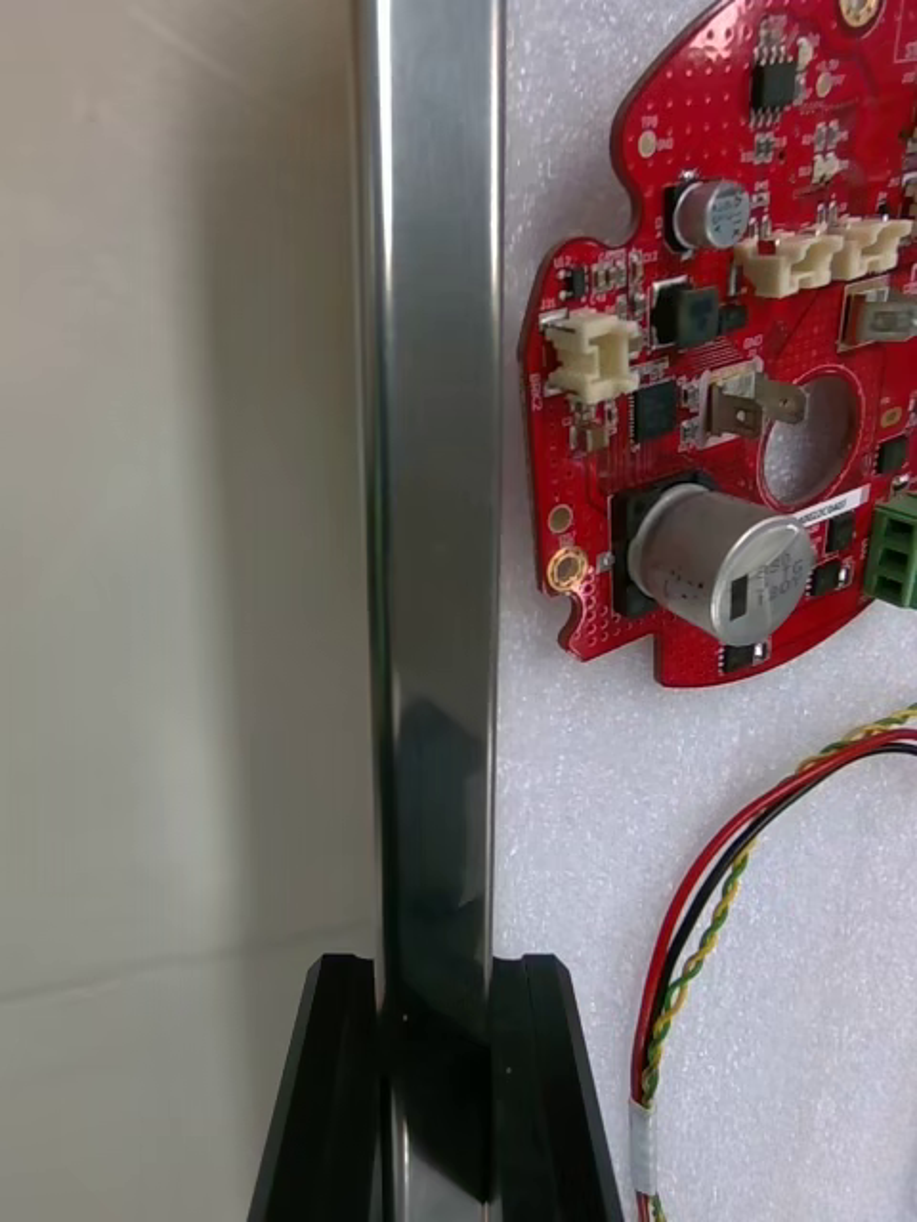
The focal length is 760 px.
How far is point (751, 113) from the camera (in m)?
0.118
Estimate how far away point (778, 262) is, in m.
0.122
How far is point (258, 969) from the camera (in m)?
0.135
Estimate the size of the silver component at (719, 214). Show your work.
Physical span ≈ 1.3 cm
Opposite edges: (673, 214), (749, 214)
Span in pixels = 749 - 673 = 76 px
